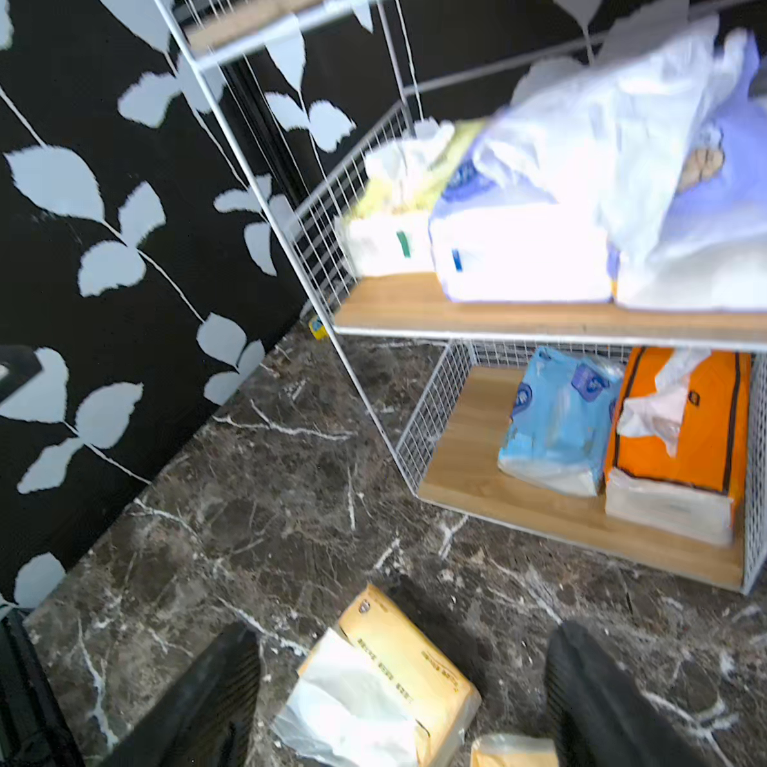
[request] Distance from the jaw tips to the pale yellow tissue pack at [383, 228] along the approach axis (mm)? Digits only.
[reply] 246
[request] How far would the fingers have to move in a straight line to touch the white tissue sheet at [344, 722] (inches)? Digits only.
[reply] 11.5
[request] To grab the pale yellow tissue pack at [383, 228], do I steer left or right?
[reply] left
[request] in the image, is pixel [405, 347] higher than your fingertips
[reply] yes
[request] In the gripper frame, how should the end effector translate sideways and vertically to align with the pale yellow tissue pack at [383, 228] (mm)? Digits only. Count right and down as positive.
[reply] (-11, -49)
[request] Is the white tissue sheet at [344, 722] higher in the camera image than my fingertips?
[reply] no
